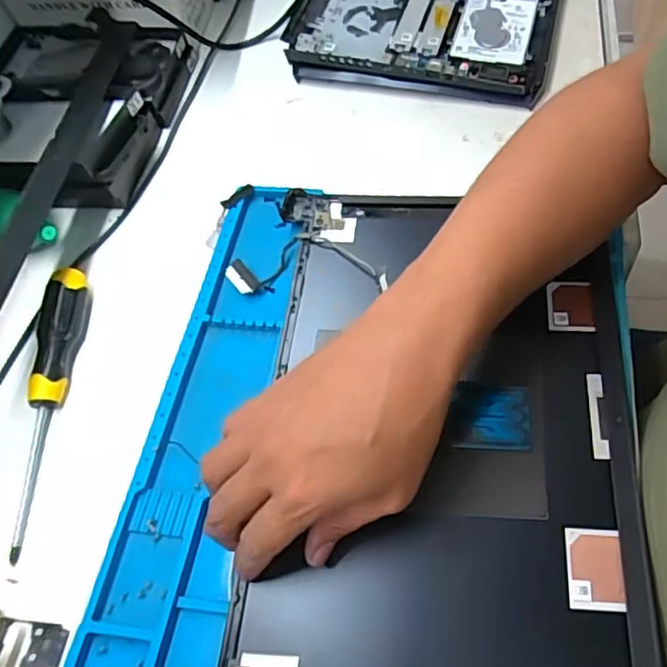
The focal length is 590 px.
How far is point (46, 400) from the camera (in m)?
0.40
